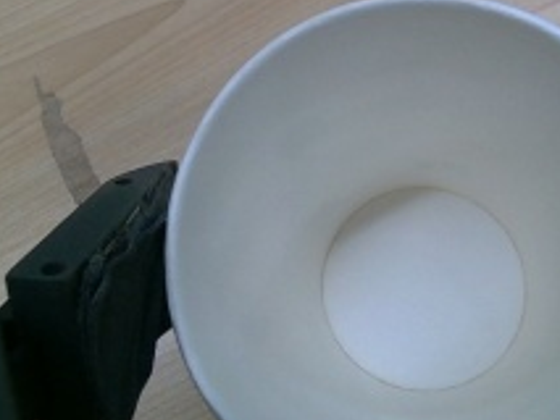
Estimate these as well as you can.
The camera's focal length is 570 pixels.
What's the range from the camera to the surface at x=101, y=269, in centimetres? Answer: 7.4 cm
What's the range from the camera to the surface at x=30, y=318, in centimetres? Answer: 7.1 cm
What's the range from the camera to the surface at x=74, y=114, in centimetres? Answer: 18.0 cm
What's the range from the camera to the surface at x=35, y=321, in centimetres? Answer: 7.1 cm
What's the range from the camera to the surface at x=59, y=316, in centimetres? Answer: 7.0 cm
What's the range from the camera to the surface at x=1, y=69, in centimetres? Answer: 18.7 cm
